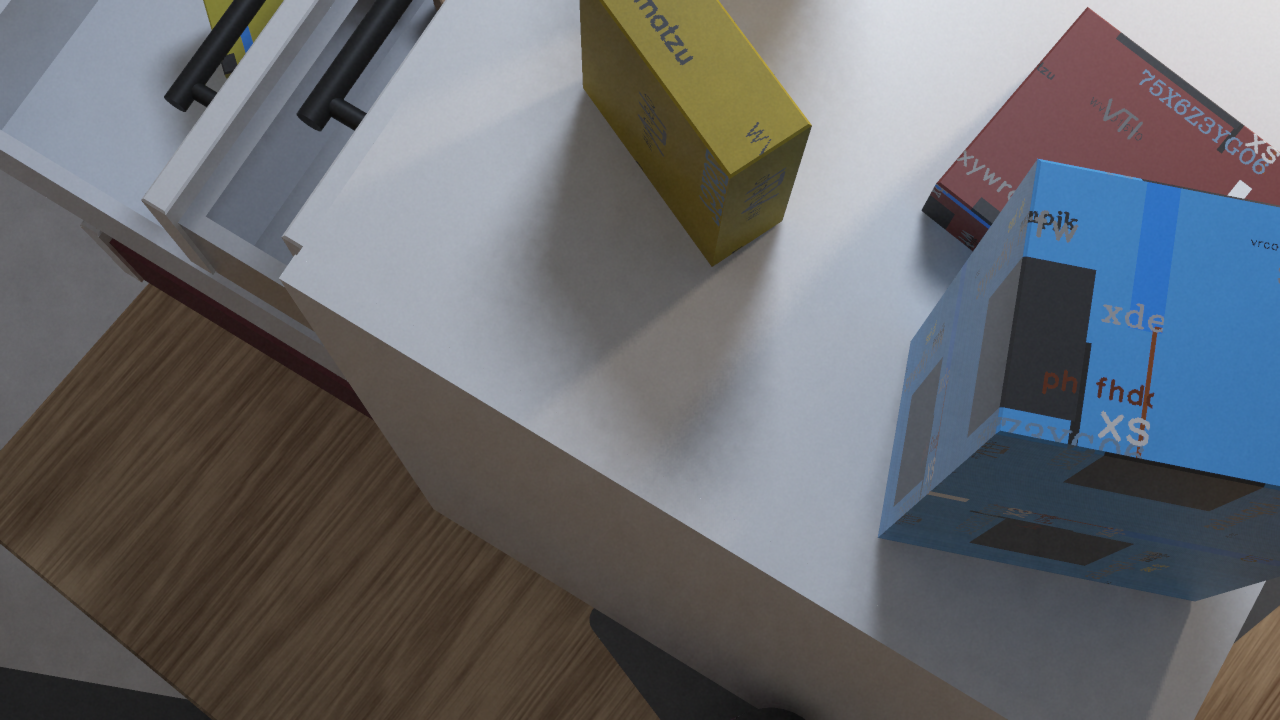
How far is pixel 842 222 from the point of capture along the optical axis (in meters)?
0.565

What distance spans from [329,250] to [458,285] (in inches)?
1.73

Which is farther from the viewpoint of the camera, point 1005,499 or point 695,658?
point 695,658

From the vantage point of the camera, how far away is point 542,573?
3.337 ft

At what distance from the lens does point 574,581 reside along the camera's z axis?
945 mm

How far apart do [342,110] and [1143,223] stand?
0.331 m

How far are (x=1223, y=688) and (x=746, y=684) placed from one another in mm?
313

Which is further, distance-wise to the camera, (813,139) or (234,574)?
(234,574)

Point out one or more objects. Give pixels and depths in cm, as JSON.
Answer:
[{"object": "box", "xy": [695, 114], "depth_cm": 48.0}]

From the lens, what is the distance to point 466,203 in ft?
1.852

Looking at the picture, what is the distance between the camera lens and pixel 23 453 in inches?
41.25

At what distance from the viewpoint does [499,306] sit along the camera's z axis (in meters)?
0.557

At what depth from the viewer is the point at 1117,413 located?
1.232 ft

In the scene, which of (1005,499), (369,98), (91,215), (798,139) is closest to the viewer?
(1005,499)

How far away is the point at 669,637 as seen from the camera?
92.5cm

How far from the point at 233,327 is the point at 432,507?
0.596ft

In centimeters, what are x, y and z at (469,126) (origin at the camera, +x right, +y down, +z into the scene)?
(-5.7, -7.8, 57.1)

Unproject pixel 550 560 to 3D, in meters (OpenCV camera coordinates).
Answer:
(-0.048, 0.107, 0.912)
